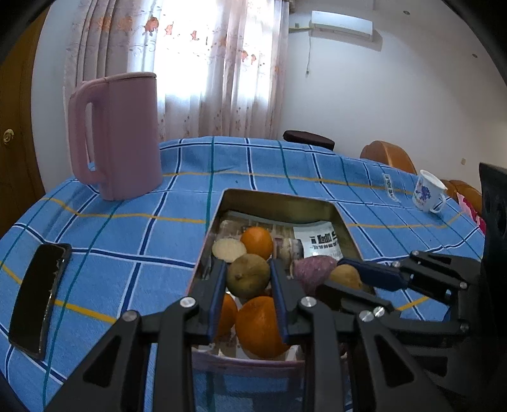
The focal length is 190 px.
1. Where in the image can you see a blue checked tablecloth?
(127, 228)
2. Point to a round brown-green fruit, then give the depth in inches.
(248, 280), 4 in
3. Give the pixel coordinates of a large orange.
(258, 326)
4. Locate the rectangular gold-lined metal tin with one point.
(280, 198)
